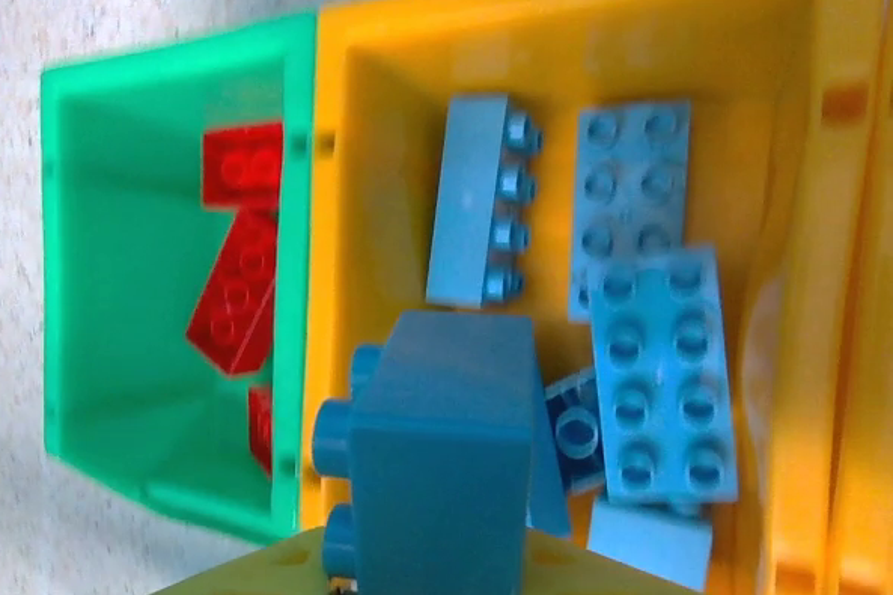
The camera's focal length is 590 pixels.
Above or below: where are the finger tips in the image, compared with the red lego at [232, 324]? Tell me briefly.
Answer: In the image, the finger tips are below the red lego at [232, 324].
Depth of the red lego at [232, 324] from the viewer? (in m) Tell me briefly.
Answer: Approximately 0.246 m.
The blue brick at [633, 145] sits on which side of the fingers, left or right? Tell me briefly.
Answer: Right!
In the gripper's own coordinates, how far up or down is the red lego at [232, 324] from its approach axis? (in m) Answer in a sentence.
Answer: The up/down move of the end effector in its own frame that lines it up with the red lego at [232, 324] is 0.031 m down.
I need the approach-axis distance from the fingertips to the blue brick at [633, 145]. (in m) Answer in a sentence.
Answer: It's 0.110 m.
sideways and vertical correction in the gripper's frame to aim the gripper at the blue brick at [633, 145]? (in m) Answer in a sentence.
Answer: Move the gripper 0.062 m right and 0.047 m up.
